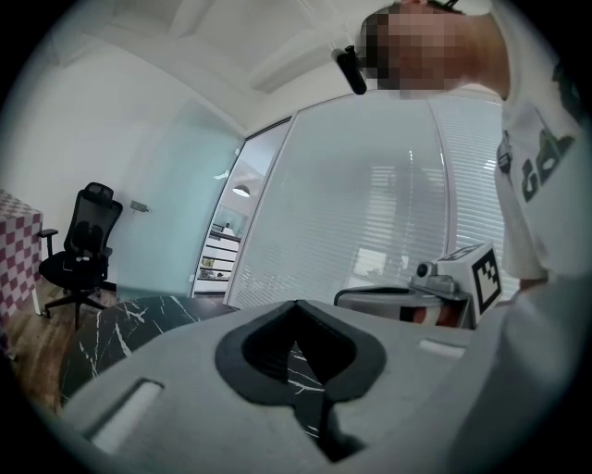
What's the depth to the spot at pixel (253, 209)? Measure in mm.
About 1059 millimetres.

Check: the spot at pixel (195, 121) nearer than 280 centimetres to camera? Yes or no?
Yes

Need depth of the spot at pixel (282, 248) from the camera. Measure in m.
Roughly 0.832 metres.

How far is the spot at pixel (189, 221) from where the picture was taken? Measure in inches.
It's 58.7 inches away.

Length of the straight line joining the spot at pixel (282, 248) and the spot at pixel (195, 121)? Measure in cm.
Straight line: 191.7 centimetres.

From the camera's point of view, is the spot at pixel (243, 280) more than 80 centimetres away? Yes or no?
Yes

